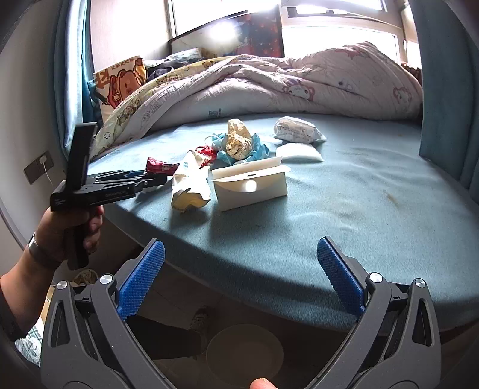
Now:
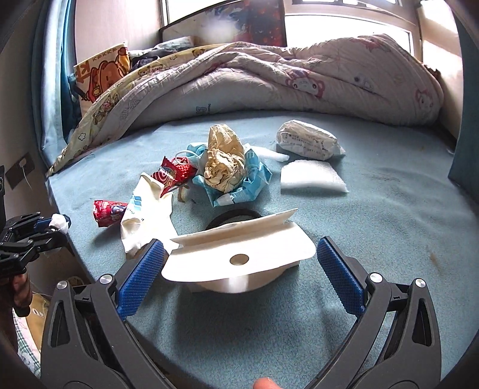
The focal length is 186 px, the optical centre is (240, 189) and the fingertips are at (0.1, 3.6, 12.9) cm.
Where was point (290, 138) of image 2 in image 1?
[283, 129]
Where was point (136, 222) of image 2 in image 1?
[184, 176]
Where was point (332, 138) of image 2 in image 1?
[312, 127]
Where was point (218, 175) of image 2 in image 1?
[236, 147]
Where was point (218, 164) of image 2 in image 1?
[235, 140]
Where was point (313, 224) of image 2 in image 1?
[297, 176]
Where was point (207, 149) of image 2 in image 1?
[227, 134]
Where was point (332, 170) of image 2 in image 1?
[313, 148]
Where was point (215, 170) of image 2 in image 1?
[234, 144]
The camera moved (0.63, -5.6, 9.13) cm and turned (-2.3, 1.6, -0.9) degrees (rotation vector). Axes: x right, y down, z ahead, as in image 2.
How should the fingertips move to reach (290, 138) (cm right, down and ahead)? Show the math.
In image 1: (283, 129)
Lens distortion: too large to triangulate
Depth by eye: about 23.7 cm
Right of the camera: about 6.8 cm
Down from the camera: about -6.8 cm
From the fingertips = (right, down, depth) - fingertips = (6.8, -6.8, 23.7) - (0.1, 3.6, 12.9) = (6.7, -10.4, 10.8) cm
Would closing now pinch that exact spot? no
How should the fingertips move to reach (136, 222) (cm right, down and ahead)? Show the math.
In image 1: (184, 176)
Lens distortion: too large to triangulate
Depth by eye: about 13.6 cm
Right of the camera: about -8.7 cm
Down from the camera: about 2.8 cm
From the fingertips = (right, down, depth) - fingertips = (-8.7, 2.8, 13.6) - (0.1, 3.6, 12.9) = (-8.8, -0.8, 0.7) cm
Would closing now pinch that exact spot? no
